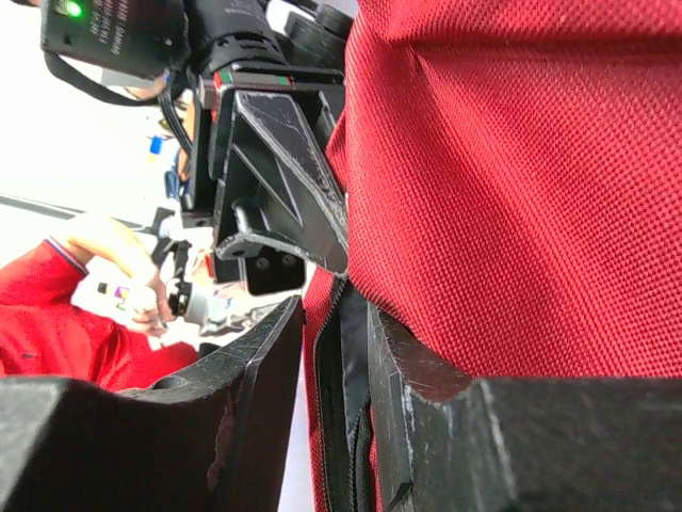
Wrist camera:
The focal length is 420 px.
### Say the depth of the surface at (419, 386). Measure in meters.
0.071 m.

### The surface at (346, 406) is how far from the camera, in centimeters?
14.7 cm.

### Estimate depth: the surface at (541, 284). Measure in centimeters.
12.2 cm.

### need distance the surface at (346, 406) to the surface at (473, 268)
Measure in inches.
2.6 in.

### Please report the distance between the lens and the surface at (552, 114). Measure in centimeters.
11.9 cm.

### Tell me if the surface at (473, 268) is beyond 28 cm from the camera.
No.

